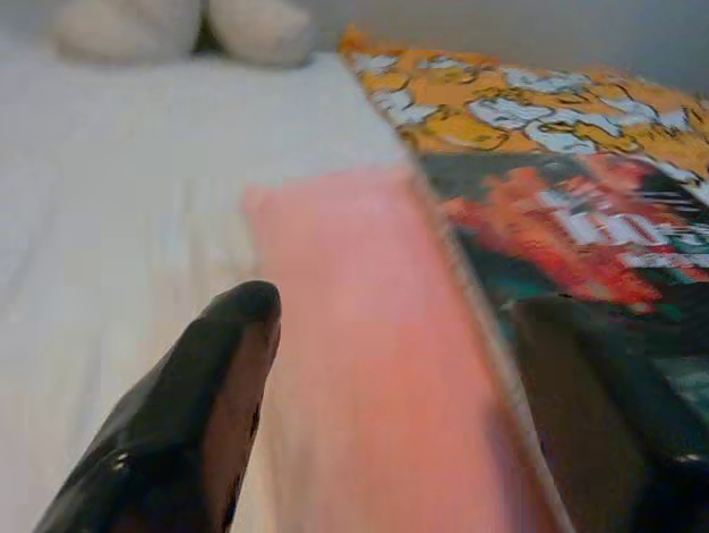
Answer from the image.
Need depth of pixel column 120, row 348 from the camera. (in cm) Number only. -> 29.4
Figure out whether pixel column 654, row 290 or pixel column 44, row 240 is nearer the camera. -> pixel column 654, row 290
Which is closer to where the photo was taken from, pixel column 615, row 379 or pixel column 60, row 345? -> pixel column 615, row 379
What is the direct line distance between pixel column 615, row 379 and pixel column 44, row 240 (cm)? Number only. -> 42.9
Work out how far pixel column 386, row 473 is from the camera's viewpoint. (in cm) Number only. -> 14.2
i need the depth for pixel column 339, row 68
(in cm) Number only. -> 90.9
